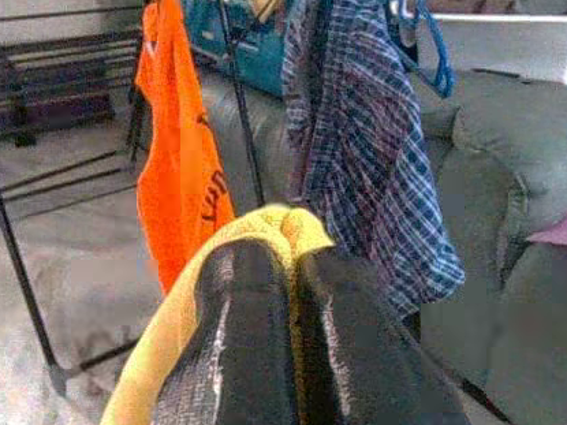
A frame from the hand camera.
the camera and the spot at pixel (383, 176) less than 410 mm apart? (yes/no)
No
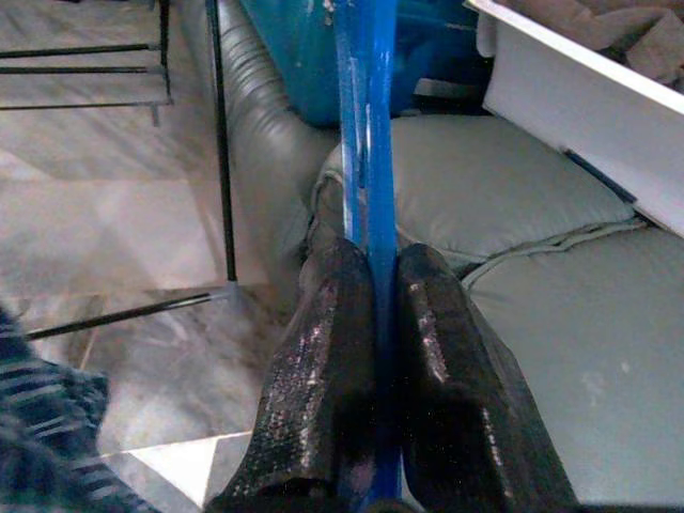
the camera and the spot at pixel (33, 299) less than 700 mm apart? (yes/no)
No
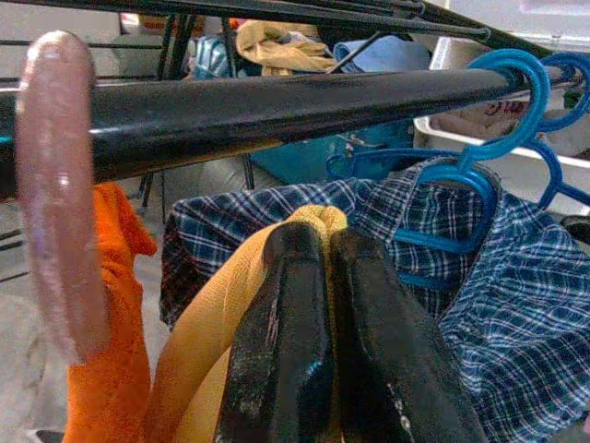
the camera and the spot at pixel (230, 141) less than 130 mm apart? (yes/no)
Yes
